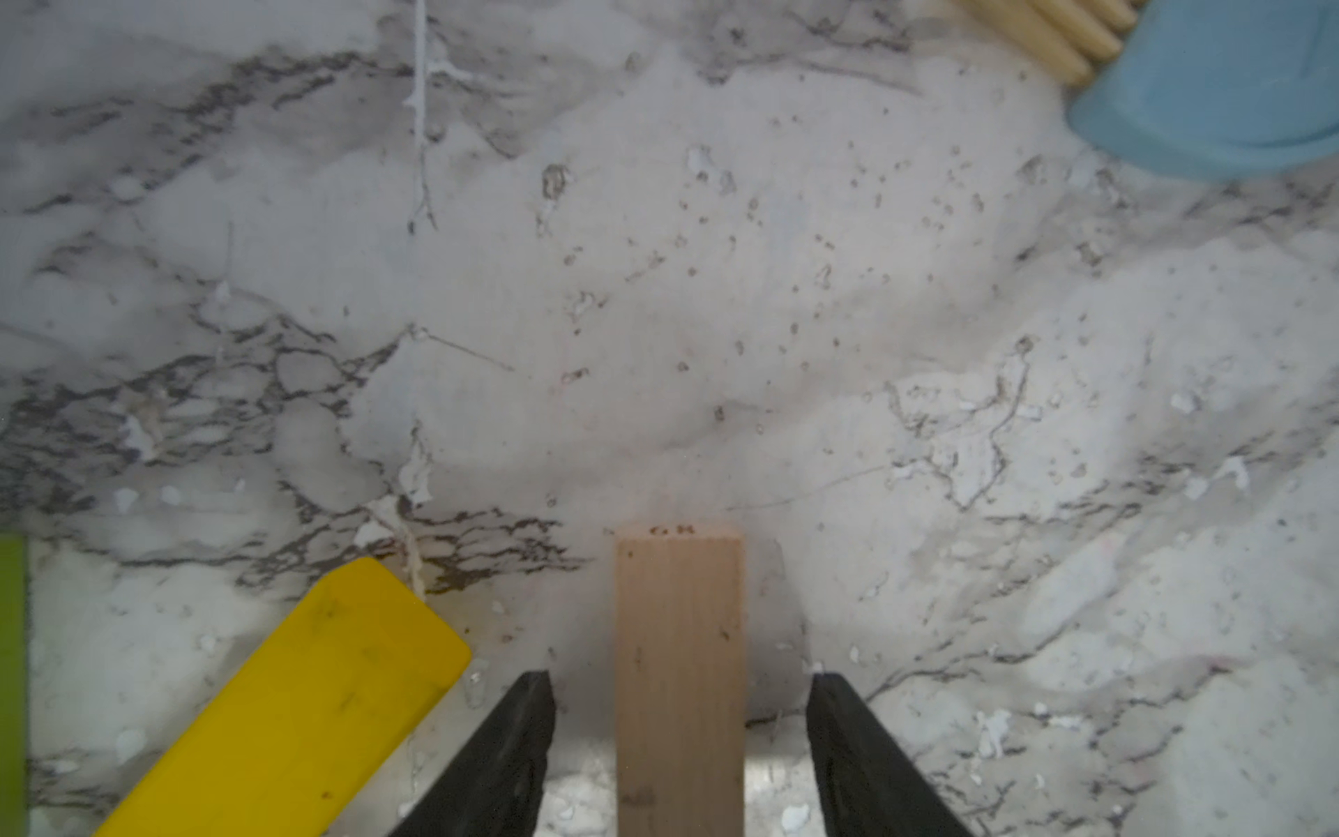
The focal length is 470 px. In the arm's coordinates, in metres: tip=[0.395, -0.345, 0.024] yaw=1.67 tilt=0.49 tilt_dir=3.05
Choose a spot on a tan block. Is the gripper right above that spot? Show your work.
Tan block: at (678, 683)
Spot straight below the gripper: (676, 692)
Gap right in the image ≈ 0.000 m
Gap up in the image ≈ 0.007 m
Image right, in the arm's axes = (cos(yaw), sin(yaw)) = (cos(1.67), sin(1.67)) = (-0.099, 0.995)
Image up, in the arm's axes = (-sin(yaw), cos(yaw)) = (-0.995, -0.099)
Move = gap right × image right + gap up × image up = 0.000 × (-0.099, 0.995) + 0.007 × (-0.995, -0.099) = (-0.007, -0.001) m
Goal = tip + move = (0.395, -0.345) + (-0.007, -0.001) = (0.388, -0.346) m
Length of the move = √((-0.007)² + (-0.001)²) = 0.007 m
Lined up (within 0.02 m)? 0.007 < 0.02, so yes
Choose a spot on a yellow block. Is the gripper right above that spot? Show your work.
Yellow block: at (305, 709)
Spot straight below the gripper: (676, 692)
Gap right in the image ≈ -0.067 m
Gap up in the image ≈ 0.005 m, ignoring height (the point only appears below the landing spot because of the viewpoint)
Image right, in the arm's axes = (cos(yaw), sin(yaw)) = (cos(1.67), sin(1.67)) = (-0.099, 0.995)
Image up, in the arm's axes = (-sin(yaw), cos(yaw)) = (-0.995, -0.099)
Move = gap right × image right + gap up × image up = -0.067 × (-0.099, 0.995) + 0.005 × (-0.995, -0.099) = (0.002, -0.067) m
Goal = tip + move = (0.395, -0.345) + (0.002, -0.067) = (0.397, -0.412) m
Length of the move = √(0.002² + (-0.067)²) = 0.067 m
Lined up (within 0.02 m)? 0.067 ≥ 0.02, so no
